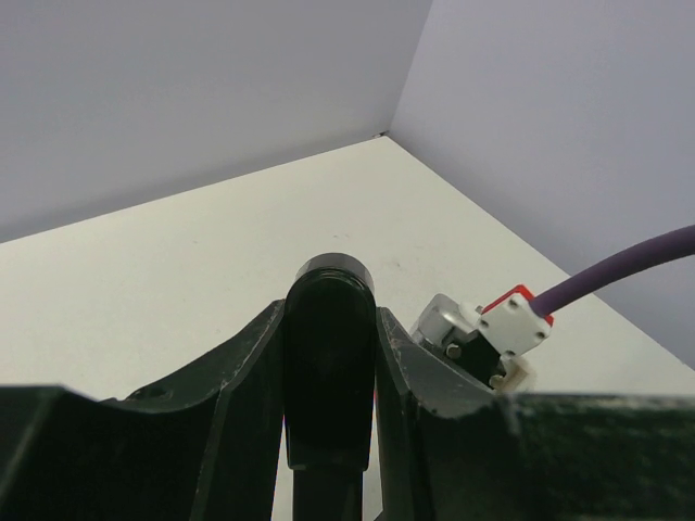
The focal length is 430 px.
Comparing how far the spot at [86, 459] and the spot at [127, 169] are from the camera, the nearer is the spot at [86, 459].
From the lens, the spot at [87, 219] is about 508mm away.
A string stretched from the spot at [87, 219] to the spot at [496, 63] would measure 613mm.
